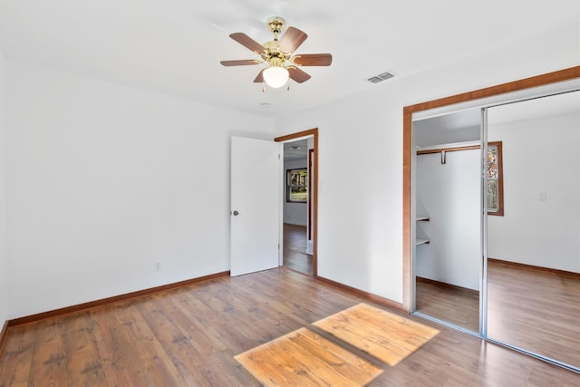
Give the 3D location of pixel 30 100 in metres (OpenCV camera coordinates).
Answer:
(-2.54, -0.91, 2.71)

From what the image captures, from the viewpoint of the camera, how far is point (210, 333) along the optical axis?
254cm

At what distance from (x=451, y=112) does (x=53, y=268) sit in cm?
426

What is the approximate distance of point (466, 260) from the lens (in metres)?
3.30

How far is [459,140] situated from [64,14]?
3789mm

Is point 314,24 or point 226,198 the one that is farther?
point 226,198

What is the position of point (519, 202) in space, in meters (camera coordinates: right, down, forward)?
(2.00, 0.08, 2.40)

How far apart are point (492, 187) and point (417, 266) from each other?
171cm

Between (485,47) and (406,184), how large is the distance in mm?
1351

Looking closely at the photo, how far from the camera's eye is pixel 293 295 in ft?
11.3

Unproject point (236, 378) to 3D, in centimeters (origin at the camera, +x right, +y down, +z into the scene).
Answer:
(-37, 129, 193)

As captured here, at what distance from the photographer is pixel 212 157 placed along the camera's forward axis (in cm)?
402

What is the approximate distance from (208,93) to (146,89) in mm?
733

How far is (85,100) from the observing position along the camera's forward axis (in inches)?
118

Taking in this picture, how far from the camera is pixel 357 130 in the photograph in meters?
3.45

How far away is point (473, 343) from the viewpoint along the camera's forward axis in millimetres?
2328

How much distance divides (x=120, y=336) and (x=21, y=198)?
5.39ft

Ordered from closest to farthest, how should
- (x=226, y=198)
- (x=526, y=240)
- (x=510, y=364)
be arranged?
(x=510, y=364)
(x=526, y=240)
(x=226, y=198)

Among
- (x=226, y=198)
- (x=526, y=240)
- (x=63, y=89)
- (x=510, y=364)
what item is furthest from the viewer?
(x=226, y=198)

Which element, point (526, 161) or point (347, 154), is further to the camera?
point (347, 154)

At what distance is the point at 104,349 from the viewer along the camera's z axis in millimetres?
2281

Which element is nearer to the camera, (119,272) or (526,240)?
(526,240)

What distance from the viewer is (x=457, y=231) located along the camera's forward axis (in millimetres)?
3330
